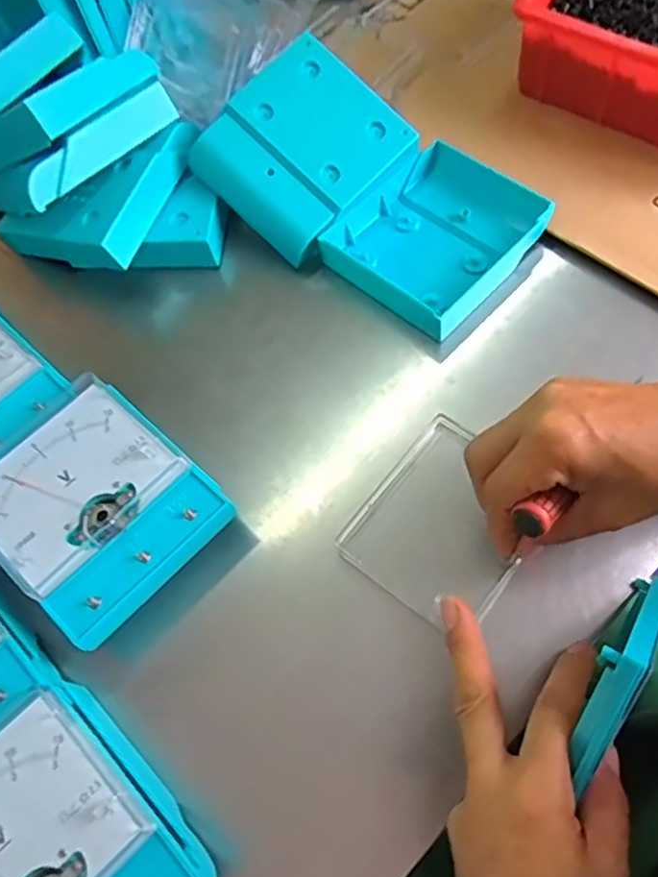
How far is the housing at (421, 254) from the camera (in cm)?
40.9
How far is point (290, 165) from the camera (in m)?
0.40
